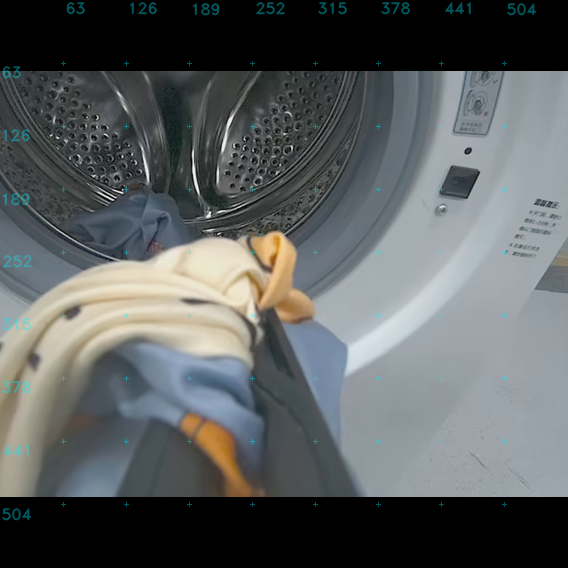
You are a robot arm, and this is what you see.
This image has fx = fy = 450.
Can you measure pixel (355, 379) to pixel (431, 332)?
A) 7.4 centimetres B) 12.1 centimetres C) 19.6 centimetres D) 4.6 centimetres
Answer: A) 7.4 centimetres
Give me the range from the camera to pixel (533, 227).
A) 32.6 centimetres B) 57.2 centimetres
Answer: A) 32.6 centimetres
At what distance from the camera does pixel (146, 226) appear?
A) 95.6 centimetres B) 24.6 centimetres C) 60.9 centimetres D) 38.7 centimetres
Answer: D) 38.7 centimetres
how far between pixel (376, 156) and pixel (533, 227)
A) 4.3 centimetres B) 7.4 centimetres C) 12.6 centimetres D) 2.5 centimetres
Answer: C) 12.6 centimetres
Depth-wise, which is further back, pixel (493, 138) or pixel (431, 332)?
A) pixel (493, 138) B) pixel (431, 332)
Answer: B) pixel (431, 332)
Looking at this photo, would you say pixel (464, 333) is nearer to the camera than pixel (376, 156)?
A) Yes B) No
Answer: B) No
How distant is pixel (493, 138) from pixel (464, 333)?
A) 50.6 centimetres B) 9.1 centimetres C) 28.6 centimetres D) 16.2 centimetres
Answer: D) 16.2 centimetres
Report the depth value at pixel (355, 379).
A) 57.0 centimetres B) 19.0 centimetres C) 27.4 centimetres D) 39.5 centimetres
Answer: D) 39.5 centimetres
